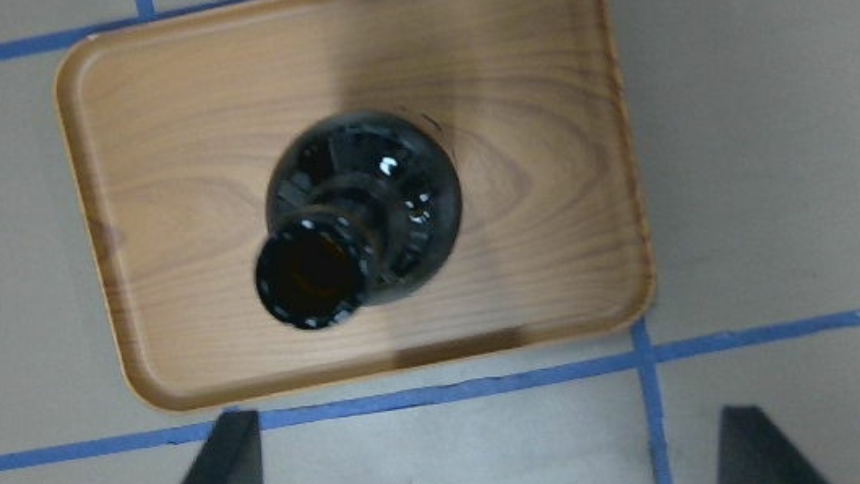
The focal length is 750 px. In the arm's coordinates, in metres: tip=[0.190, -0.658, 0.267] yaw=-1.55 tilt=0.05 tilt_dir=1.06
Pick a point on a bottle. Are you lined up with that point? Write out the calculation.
Bottle: at (333, 255)
Going straight down, the gripper lands at: (468, 219)
Gap right in the picture ≈ -0.038 m
Gap up in the picture ≈ 0.029 m, after correcting for the viewing angle (in raw pixels, the point is below the landing spot)
Picture right, in the arm's axes = (cos(yaw), sin(yaw)) = (cos(-1.55), sin(-1.55)) = (0.021, -1.000)
Picture up, in the arm's axes = (-sin(yaw), cos(yaw)) = (1.000, 0.021)
Move = gap right × picture right + gap up × picture up = -0.038 × (0.021, -1.000) + 0.029 × (1.000, 0.021) = (0.028, 0.039) m
New position = tip + move = (0.190, -0.658) + (0.028, 0.039) = (0.218, -0.619) m
Length of the move = √(0.028² + 0.039²) = 0.048 m
Lined up (within 0.02 m)? 0.048 ≥ 0.02, so no
